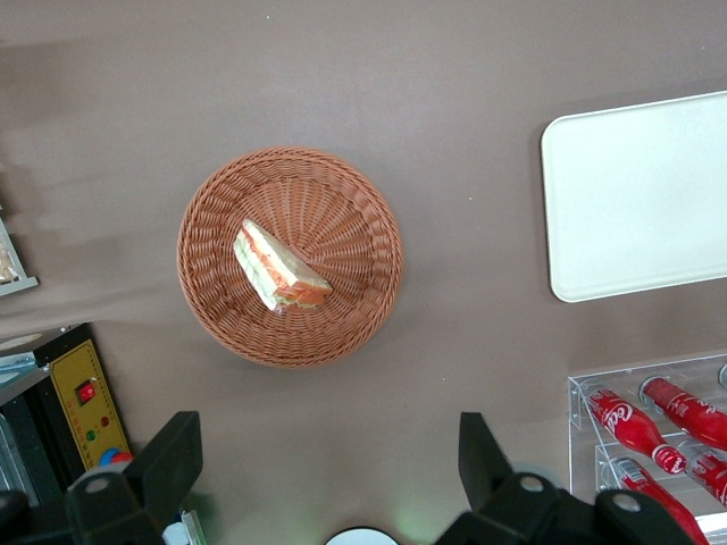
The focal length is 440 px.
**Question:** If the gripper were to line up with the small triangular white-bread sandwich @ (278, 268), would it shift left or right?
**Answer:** left

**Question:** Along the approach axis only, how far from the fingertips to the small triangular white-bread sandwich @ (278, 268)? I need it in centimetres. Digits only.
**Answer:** 36.2

